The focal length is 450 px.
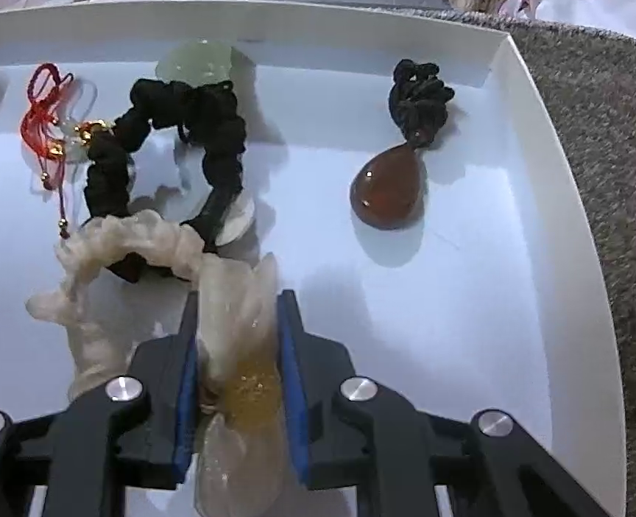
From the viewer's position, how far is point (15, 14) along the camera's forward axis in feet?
0.540

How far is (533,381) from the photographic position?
157 mm

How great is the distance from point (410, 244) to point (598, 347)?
8.4 centimetres

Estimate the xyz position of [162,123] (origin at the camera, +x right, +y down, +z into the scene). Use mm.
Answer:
(-57, -49, 155)

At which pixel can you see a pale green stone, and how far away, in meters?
(197, 60), 0.187 meters

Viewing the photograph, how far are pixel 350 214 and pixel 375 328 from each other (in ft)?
0.150

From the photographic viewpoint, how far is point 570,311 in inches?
6.08

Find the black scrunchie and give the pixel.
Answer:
(164, 137)

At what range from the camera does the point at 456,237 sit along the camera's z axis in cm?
17.8

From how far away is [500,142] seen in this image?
19.9 centimetres

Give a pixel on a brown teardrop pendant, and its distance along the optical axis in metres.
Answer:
(389,192), 0.171 metres

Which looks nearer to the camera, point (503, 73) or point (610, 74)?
point (503, 73)

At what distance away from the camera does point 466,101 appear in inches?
8.32

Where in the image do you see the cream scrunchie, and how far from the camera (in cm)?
(120,247), 12.2 cm

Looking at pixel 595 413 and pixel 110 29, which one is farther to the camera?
pixel 110 29

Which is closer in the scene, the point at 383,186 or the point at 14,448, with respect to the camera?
the point at 14,448

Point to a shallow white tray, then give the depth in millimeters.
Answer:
(495, 242), 179 millimeters

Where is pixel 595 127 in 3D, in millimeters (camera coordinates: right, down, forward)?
(165, -67, 221)

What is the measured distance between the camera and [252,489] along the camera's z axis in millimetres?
107

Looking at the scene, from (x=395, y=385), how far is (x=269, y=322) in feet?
0.190

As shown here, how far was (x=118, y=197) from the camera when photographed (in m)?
0.146
